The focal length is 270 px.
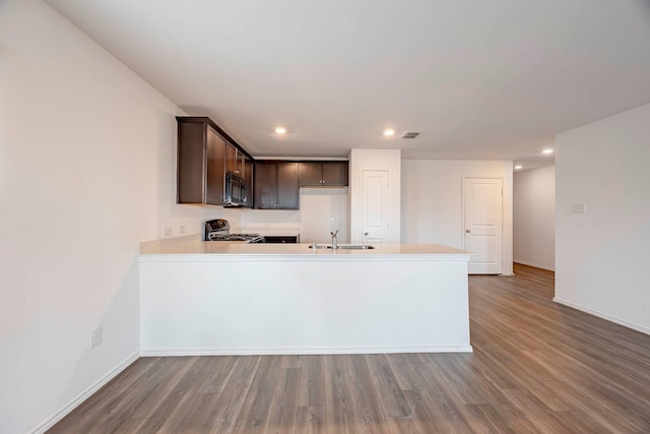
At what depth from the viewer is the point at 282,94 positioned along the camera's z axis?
2.55 m

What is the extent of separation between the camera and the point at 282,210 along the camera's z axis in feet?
17.9

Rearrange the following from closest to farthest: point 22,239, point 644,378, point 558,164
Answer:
point 22,239, point 644,378, point 558,164

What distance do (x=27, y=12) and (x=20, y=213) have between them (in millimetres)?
1084

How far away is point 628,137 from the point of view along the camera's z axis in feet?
9.87

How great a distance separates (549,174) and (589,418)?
6.10 meters

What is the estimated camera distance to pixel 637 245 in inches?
115

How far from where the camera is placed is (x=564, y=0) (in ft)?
4.71

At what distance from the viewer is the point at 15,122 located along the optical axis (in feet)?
4.52

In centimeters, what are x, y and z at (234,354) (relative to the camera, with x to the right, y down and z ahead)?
(-81, 123, 238)

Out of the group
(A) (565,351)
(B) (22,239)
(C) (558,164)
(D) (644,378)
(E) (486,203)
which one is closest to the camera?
(B) (22,239)

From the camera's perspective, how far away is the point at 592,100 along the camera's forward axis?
106 inches

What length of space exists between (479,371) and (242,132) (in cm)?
380

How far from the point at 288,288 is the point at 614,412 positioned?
235 centimetres

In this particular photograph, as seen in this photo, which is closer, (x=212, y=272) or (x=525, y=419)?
(x=525, y=419)

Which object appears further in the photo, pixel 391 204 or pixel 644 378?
pixel 391 204

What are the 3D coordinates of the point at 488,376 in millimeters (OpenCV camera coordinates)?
(1261, 1233, 2061)

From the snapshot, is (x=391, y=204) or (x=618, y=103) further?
(x=391, y=204)

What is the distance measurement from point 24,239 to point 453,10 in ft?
8.73

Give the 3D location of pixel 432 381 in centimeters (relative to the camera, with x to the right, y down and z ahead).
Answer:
(80, 123, 200)

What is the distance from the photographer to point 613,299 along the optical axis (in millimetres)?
3127

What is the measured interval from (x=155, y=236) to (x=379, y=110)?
2627mm

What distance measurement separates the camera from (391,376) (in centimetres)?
206
